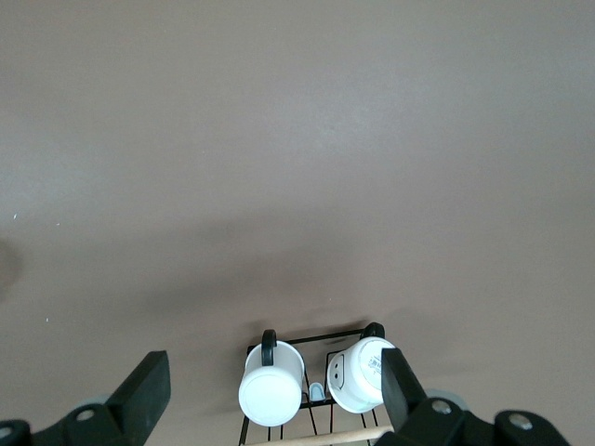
<question>Along the approach vector, what's the offset from the TCP to the cup at (270, 394)?</question>
<answer>Around 30.1 cm forward.</answer>
<question>Looking at the image, is the cup at (270, 394) situated on the gripper's left or right?</question>
<answer>It's left for the cup at (270, 394).</answer>
<question>Do the fingers need to come up or go down in the wrist cam's view to aim at the cup at (270, 394)?</question>
<answer>Shift down.</answer>
